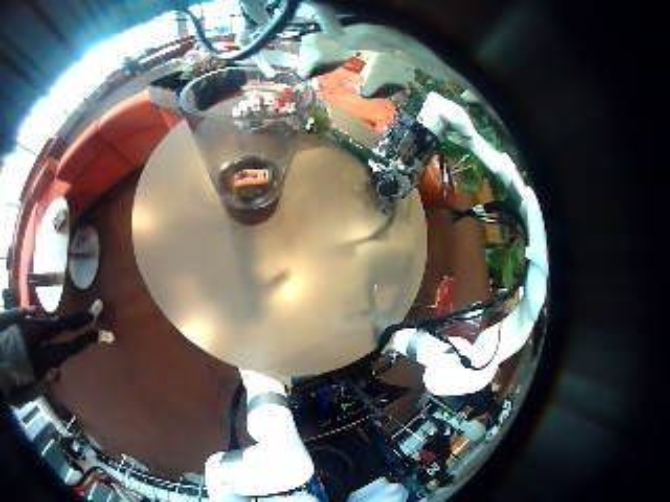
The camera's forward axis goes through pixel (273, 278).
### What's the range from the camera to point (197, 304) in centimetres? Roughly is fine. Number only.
32

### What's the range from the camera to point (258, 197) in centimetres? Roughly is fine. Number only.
20

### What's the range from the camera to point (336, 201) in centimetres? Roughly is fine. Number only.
35

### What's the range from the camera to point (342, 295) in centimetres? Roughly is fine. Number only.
35

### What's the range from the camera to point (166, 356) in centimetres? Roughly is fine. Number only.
102

